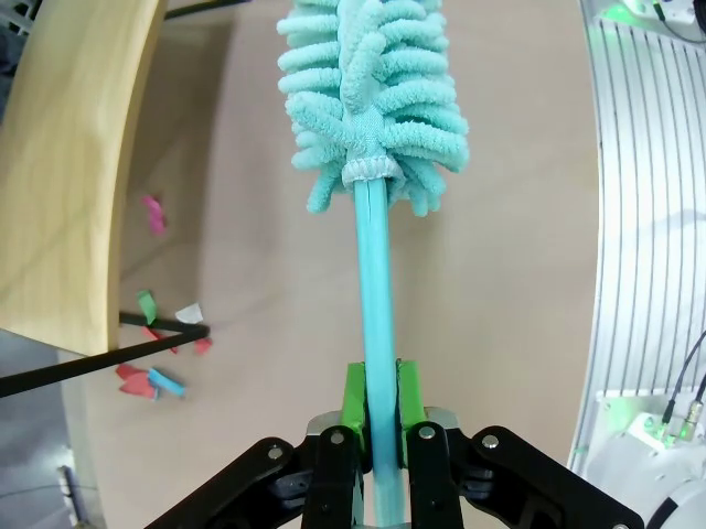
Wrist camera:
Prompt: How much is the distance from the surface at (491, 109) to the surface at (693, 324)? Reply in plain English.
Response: Estimated: 0.458 m.

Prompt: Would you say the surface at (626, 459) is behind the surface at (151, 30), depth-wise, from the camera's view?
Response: Yes.

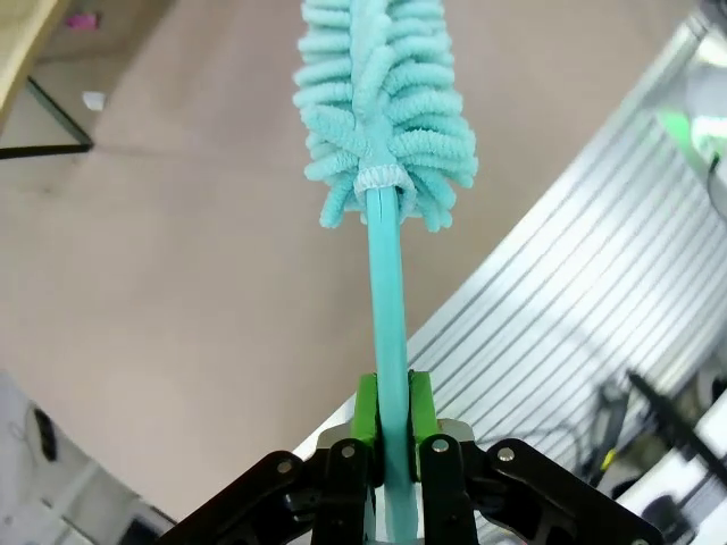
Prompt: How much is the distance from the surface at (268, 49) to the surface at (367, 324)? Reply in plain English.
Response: Estimated: 0.283 m.

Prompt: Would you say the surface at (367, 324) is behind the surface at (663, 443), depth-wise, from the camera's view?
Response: No.

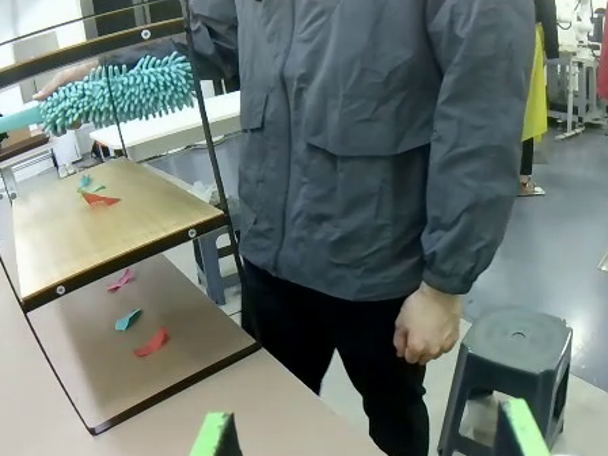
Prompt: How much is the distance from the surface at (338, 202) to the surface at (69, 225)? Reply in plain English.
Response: Estimated: 0.321 m.

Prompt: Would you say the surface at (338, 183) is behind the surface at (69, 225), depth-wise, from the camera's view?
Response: Yes.

